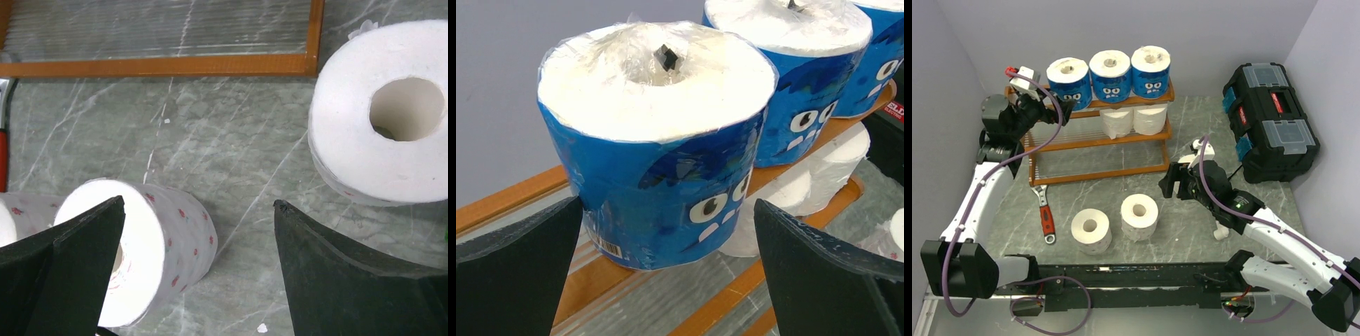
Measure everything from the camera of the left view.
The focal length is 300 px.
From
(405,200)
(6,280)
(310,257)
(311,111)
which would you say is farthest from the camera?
(311,111)

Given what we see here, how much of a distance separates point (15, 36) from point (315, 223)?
55.1 cm

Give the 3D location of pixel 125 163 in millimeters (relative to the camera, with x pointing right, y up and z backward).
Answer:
(-122, 6, -369)

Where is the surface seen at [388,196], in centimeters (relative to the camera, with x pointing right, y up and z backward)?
(9.4, -1.7, -17.8)

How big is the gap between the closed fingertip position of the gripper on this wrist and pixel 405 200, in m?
0.119

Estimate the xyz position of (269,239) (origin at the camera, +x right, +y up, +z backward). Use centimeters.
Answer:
(4.5, -7.2, -30.7)

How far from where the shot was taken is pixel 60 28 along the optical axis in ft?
1.406

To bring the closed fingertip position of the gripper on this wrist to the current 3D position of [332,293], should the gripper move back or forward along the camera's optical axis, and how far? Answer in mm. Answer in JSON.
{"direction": "back", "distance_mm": 71}

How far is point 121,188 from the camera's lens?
0.231 m

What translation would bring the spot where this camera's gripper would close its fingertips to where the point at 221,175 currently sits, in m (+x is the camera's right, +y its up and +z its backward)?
(0.010, 0.010, -0.182)

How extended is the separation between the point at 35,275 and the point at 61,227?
0.030 meters

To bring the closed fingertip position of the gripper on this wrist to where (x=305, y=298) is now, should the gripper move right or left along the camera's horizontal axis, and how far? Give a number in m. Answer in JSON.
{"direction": "right", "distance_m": 0.040}

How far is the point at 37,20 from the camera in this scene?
0.446m

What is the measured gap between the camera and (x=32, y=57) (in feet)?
1.440

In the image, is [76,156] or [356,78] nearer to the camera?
[356,78]

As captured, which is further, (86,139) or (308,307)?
(86,139)

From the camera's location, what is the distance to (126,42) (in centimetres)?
39.0

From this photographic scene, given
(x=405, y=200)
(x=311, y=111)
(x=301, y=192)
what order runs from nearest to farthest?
1. (x=405, y=200)
2. (x=311, y=111)
3. (x=301, y=192)

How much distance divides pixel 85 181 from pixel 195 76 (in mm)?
195

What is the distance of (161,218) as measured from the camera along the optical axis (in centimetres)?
22.7

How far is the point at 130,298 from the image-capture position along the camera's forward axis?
8.52 inches

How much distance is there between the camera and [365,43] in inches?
7.54

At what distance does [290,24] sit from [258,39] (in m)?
0.036

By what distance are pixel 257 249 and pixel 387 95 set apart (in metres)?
0.186

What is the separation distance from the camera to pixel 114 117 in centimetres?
38.2

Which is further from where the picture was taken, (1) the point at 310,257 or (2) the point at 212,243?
(2) the point at 212,243

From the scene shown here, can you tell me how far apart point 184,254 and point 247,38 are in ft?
0.794
